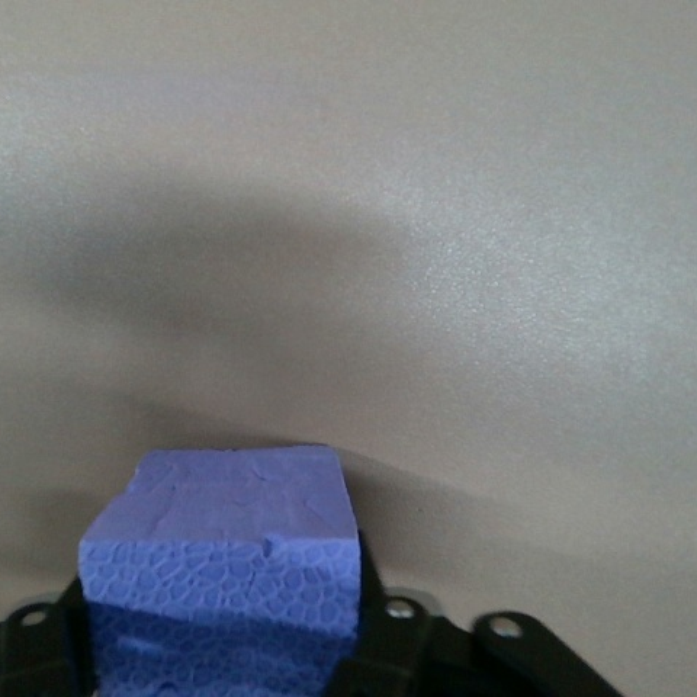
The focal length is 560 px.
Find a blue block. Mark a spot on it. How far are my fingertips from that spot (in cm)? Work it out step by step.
Where the fingertips would meet: pixel (234, 555), depth ≈ 16.4 cm
Blue block: pixel (218, 569), depth ≈ 11.1 cm
Ahead = object depth − fingertip depth = 11.1 − 16.4 = -5.3 cm
Right of the fingertips ≈ 0.0 cm
Down from the fingertips ≈ -1.6 cm
Straight-line distance = √(ahead² + right² + down²) = √((-5.3)² + 0.0² + (-1.6)²) = 5.5 cm
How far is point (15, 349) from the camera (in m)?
0.174
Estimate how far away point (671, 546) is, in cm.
15.8
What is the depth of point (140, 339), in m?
0.168
